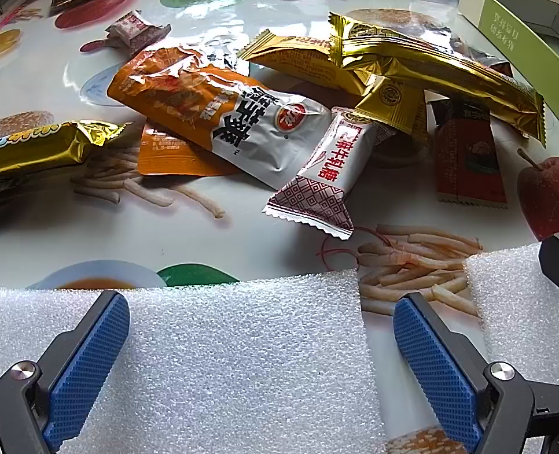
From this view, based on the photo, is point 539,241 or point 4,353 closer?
point 4,353

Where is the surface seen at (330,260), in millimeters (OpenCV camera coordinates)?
(19, 13, 134)

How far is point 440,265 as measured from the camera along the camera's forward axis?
0.131 metres

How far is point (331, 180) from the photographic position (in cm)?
12.9

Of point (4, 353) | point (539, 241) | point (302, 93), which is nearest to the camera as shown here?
point (4, 353)

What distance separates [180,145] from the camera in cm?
15.9

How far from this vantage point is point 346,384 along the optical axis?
4.06 inches

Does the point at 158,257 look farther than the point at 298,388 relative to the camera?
Yes

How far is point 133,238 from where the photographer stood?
0.138m

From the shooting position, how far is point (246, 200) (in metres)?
0.148

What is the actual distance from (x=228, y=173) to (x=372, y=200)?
64 millimetres

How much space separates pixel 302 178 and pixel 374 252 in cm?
4.0

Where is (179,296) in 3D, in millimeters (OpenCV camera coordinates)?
(-35, 25, 121)

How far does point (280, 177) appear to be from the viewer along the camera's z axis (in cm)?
15.2

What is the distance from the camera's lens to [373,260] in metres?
0.133

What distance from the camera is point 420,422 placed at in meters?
0.099

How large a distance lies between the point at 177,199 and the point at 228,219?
2.5 cm

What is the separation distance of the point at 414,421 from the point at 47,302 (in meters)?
0.140

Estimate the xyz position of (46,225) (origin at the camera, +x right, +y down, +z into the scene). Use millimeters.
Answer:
(-109, 1, 141)

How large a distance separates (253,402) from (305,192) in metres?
0.075

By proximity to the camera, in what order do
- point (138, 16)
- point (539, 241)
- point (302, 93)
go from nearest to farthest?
point (539, 241)
point (302, 93)
point (138, 16)

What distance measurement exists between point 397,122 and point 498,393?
0.428 feet
